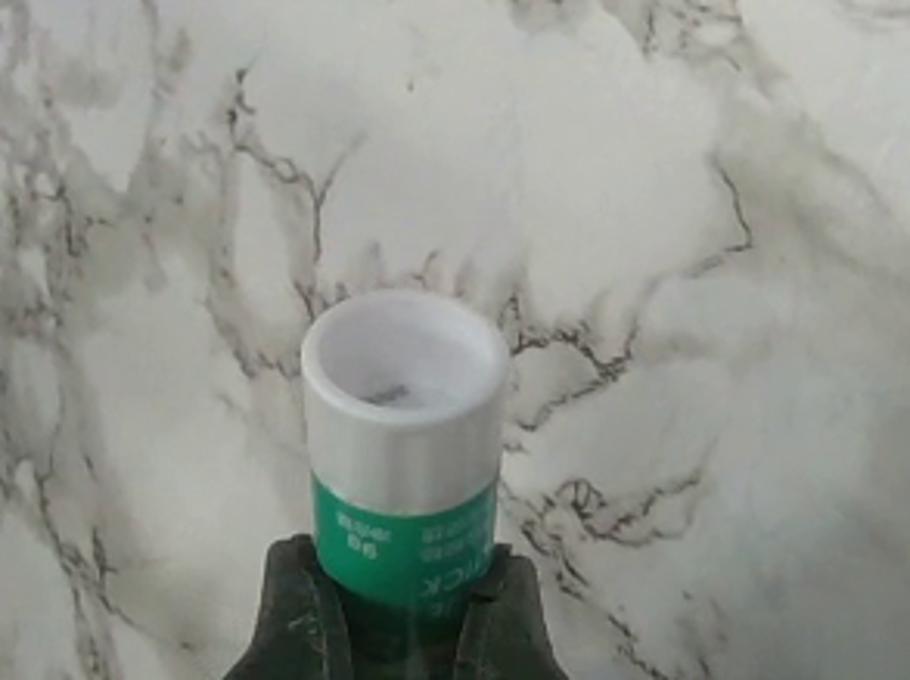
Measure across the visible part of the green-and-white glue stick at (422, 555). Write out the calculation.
Physical size ≈ 1.7 cm
Edges: (321, 555), (489, 555)
Apparent size = 489 - 321 = 168 px
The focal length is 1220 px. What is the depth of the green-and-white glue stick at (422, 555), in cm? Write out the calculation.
Distance = focal length × physical size / apparent size = 1220 × 1.7 / 168 = 12.3 cm
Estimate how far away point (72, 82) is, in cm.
36.3
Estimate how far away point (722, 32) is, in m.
0.189
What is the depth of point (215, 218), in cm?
29.0
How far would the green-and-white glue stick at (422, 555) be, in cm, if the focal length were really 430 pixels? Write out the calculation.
Distance = focal length × physical size / apparent size = 430 × 1.7 / 168 = 4.4 cm
